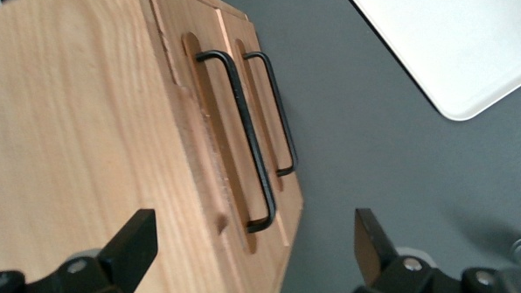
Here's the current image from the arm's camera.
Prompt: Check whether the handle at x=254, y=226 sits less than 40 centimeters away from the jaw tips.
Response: Yes.

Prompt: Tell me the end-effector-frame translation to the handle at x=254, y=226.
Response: 0.8 centimeters to the left; 8.0 centimeters down; 14.1 centimeters forward.

